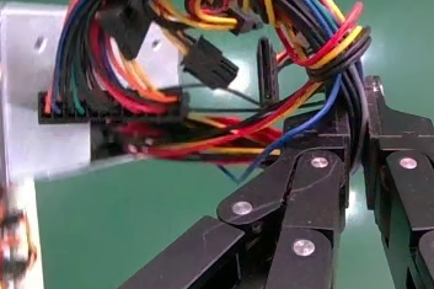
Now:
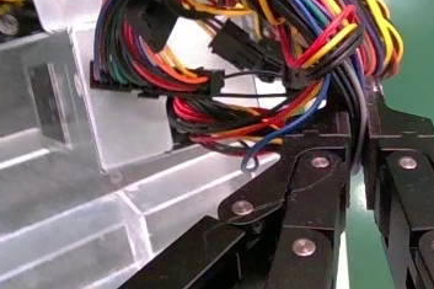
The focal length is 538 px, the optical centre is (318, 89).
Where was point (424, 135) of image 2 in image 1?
on the gripper
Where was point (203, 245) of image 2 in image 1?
on the gripper
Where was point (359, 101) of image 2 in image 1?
on the gripper
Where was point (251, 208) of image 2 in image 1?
on the gripper
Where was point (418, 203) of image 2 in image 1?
on the gripper
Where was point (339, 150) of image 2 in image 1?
on the gripper
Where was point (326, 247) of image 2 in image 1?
on the gripper
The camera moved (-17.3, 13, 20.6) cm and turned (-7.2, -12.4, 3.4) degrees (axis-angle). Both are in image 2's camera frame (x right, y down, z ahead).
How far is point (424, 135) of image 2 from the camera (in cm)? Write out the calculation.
In image 1: it moves with the camera, so can't triangulate
Depth ≈ 13.1 cm
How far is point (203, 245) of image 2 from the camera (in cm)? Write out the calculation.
In image 1: it moves with the camera, so can't triangulate
Depth ≈ 9.3 cm
